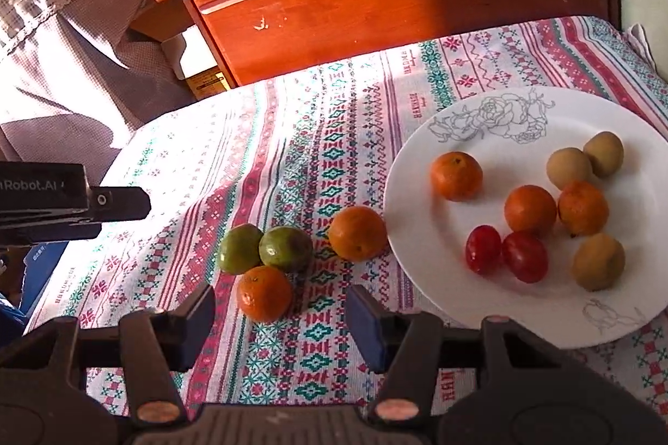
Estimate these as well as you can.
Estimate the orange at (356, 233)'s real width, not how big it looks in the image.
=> Probably around 3.3 centimetres.
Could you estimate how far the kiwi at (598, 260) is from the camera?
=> The camera is 14.4 centimetres from the kiwi at (598, 260).
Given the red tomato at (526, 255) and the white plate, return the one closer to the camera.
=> Pretty sure it's the red tomato.
